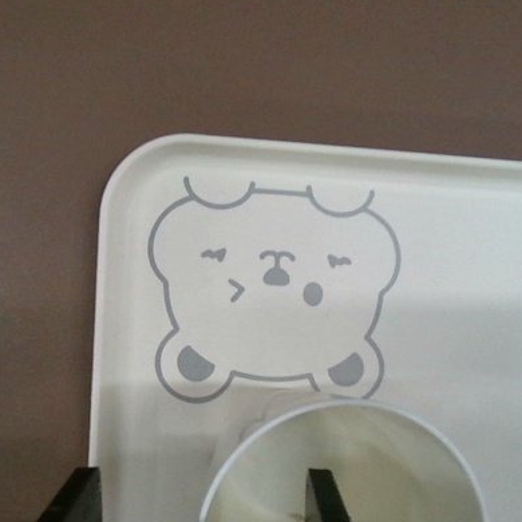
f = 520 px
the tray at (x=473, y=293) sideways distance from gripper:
Right by 11 cm
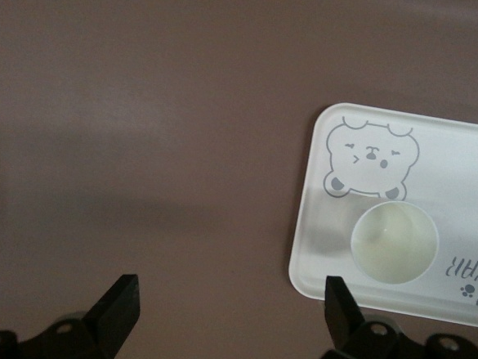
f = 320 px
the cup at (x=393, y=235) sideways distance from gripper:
Right by 17 cm
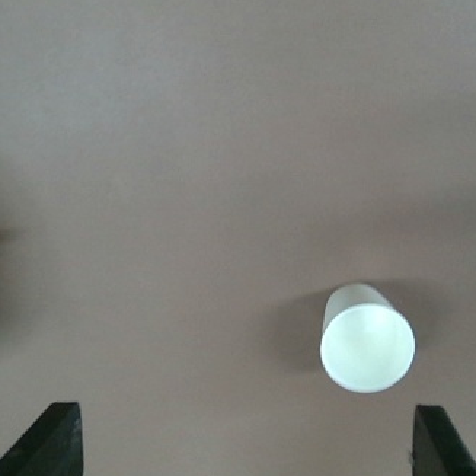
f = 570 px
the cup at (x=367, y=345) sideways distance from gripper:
Right by 8 cm
